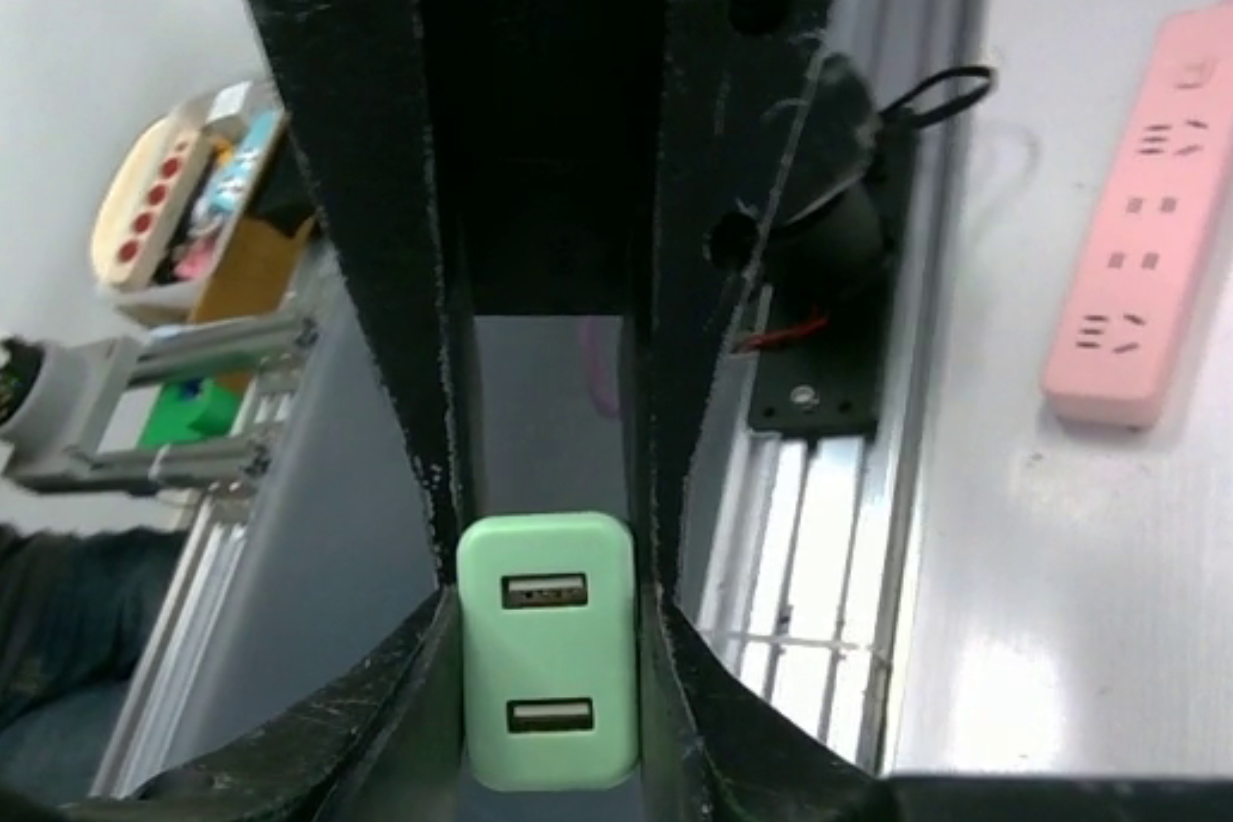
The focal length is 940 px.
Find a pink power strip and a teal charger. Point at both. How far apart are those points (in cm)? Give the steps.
Pink power strip: at (1145, 256), depth ≈ 38.9 cm
Teal charger: at (546, 579), depth ≈ 13.9 cm
Difference in the image plane ≈ 26.5 cm
Depth difference = 38.9 - 13.9 = 25.0 cm
Total distance = √(difference in the image plane² + depth difference²) = √(26.5² + 25.0²) = 36.4 cm
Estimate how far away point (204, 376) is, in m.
0.89
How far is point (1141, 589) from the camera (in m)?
0.36
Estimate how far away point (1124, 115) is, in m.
0.45
